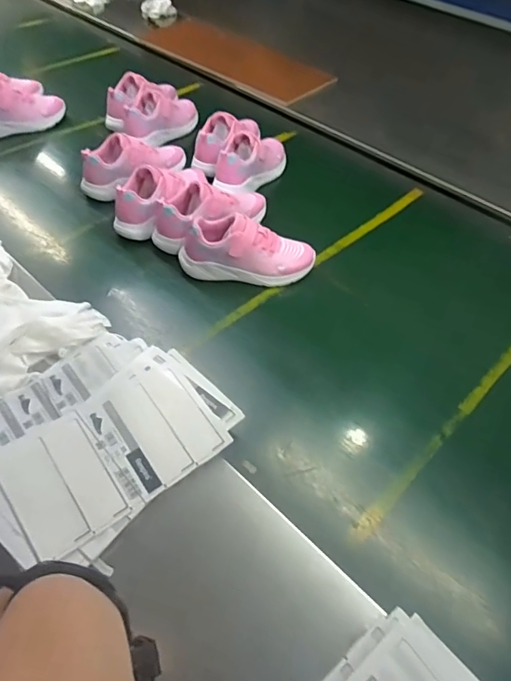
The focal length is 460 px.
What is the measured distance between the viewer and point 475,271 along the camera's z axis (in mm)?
852

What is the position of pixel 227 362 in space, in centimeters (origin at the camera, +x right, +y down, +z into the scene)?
(-4.3, 3.3, 68.9)

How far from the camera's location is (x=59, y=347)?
2.063ft

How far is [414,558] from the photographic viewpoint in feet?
1.712

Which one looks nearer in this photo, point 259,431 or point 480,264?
point 259,431

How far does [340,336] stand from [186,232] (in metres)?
0.310

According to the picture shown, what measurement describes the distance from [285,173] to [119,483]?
0.761m

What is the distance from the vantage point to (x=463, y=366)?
0.698 m

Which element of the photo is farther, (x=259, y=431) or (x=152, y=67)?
(x=152, y=67)

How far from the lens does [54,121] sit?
1.088 m

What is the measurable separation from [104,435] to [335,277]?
47.3 cm

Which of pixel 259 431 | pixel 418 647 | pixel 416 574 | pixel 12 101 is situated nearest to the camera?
pixel 418 647

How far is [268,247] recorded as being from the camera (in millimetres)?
762

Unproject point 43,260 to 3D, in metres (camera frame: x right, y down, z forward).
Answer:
(-0.366, -0.138, 0.787)

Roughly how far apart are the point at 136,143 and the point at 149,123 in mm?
130

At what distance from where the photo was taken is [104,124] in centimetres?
106.8

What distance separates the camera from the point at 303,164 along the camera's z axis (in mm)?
1040

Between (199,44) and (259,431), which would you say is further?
(199,44)

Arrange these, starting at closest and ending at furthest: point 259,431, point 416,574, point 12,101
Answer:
point 416,574
point 259,431
point 12,101

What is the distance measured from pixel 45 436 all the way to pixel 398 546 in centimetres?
43.1

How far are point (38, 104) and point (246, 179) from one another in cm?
54.8

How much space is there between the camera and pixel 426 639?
43.6cm

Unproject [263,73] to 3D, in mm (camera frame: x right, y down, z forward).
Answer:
(25, -839, 1434)
